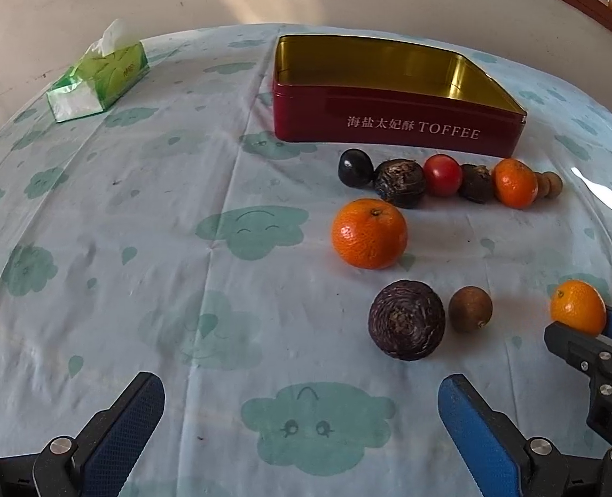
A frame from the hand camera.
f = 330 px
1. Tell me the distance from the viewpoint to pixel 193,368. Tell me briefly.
14.7 centimeters or so.
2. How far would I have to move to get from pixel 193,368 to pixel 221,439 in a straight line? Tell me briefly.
The distance is about 3.8 centimeters.
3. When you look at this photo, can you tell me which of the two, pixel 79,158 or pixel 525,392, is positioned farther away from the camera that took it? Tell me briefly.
Pixel 79,158, by depth.
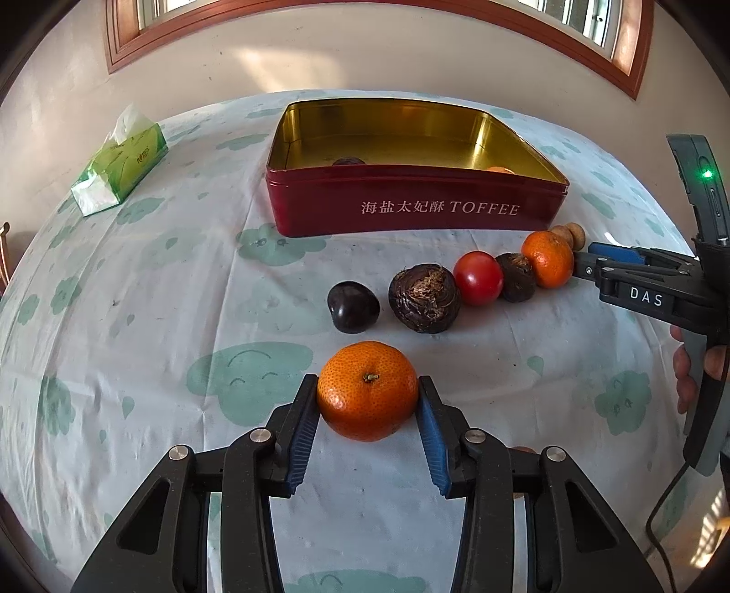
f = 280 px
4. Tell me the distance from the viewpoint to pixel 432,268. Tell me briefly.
14.0 centimeters or so.
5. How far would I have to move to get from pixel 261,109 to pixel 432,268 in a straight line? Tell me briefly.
The distance is about 45.1 centimeters.
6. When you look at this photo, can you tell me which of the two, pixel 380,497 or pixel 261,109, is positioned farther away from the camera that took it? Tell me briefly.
Pixel 261,109, by depth.
